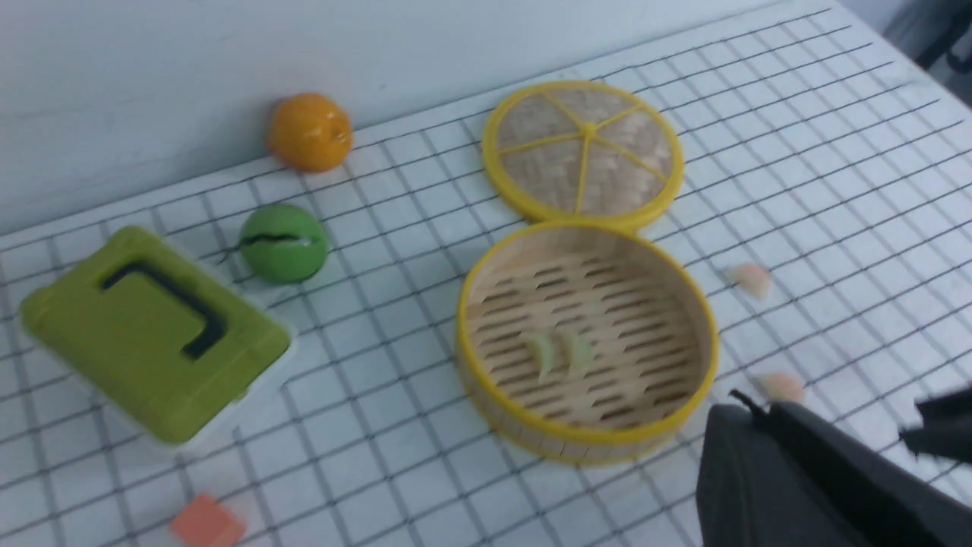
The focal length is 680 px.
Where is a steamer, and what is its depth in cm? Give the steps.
Position in the image: (582, 440)
Edges: (478, 262), (684, 423)
Size in pixels = √((684 - 478)² + (423 - 262)²) = 261 px
Physical size ≈ 21.6 cm
Distance from the camera = focal length × physical size / size in pixels = 680 × 21.6 / 261 = 56.3 cm
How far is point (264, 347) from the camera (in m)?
0.525
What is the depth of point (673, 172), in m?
0.739
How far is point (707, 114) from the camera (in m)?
0.857
